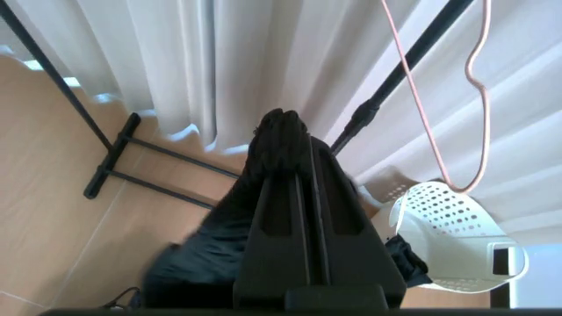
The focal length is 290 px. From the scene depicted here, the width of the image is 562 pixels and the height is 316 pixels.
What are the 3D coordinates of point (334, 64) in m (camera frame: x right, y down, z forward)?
(0.139, -0.240, 0.740)

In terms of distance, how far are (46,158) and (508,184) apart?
5.621ft

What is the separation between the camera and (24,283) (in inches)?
38.26

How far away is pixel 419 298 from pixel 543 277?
0.46 meters

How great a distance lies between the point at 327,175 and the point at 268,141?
0.03 meters

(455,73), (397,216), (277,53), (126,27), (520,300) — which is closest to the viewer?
(455,73)

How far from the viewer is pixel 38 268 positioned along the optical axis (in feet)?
3.27

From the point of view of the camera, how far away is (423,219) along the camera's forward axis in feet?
4.18

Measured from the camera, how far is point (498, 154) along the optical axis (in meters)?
0.79

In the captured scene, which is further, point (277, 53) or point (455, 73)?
point (277, 53)

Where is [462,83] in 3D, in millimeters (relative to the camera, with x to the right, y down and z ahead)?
(399, -161, 622)

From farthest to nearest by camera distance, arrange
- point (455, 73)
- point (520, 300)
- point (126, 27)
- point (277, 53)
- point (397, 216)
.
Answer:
1. point (520, 300)
2. point (397, 216)
3. point (126, 27)
4. point (277, 53)
5. point (455, 73)

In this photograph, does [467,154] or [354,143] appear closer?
[467,154]

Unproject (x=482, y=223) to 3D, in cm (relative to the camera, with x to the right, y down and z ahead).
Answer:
(75.9, 24.9, 106.3)

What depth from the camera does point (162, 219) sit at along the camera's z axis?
114.4 centimetres

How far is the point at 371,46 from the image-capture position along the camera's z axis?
60.6 cm

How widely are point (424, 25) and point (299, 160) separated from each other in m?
0.55

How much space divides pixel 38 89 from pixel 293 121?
161.9 centimetres

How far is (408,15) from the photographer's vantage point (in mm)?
501

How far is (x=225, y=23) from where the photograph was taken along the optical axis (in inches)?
25.32

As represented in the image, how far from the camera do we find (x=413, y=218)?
129.4 cm

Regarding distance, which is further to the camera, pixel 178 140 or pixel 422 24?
pixel 178 140

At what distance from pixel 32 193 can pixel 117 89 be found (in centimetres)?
53.0
